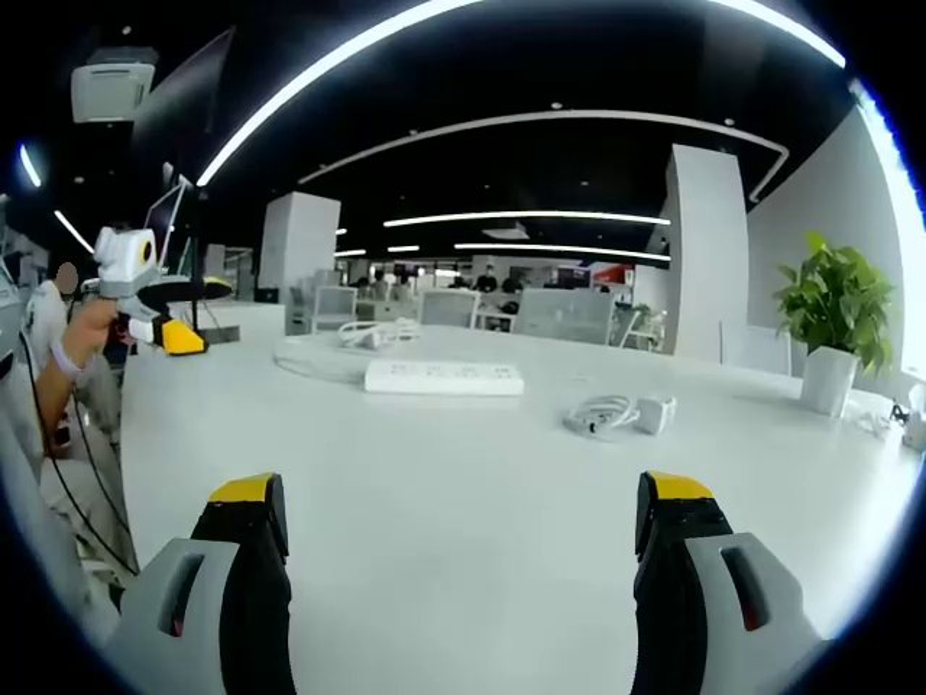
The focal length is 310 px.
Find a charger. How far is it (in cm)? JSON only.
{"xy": [654, 414], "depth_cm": 27.2}
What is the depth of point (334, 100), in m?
1.962
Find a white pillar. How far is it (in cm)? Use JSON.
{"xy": [706, 254], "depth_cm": 182.1}
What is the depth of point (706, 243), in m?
1.806
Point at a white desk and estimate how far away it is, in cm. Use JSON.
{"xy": [478, 478], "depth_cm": 19.7}
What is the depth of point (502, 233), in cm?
433.9
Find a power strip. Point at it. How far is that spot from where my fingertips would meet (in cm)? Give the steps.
Where the fingertips would meet: at (487, 469), depth: about 12.8 cm
Power strip: at (443, 377), depth: about 37.4 cm
Ahead = object depth - fingertip depth = 37.4 - 12.8 = 24.6 cm
Right of the fingertips: about -3.5 cm
Down from the fingertips: about -1.6 cm
Distance = sqrt(ahead^2 + right^2 + down^2) = sqrt(24.6^2 + (-3.5)^2 + (-1.6)^2) = 24.9 cm
